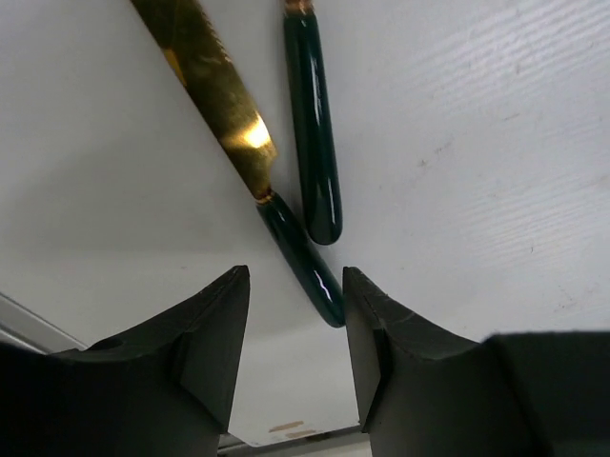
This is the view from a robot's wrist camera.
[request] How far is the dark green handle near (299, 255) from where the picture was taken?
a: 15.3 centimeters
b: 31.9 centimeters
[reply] a
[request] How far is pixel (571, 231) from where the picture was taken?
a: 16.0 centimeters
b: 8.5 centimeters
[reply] a
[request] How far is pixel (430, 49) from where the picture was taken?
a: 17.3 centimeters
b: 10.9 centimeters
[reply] b
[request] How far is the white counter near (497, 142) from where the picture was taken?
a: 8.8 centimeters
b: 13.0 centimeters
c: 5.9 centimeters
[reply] b
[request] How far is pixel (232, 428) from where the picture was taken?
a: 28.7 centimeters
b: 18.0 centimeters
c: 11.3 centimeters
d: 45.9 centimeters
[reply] a
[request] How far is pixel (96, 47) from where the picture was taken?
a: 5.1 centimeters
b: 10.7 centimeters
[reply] b
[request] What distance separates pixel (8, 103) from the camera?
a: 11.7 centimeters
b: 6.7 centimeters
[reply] a
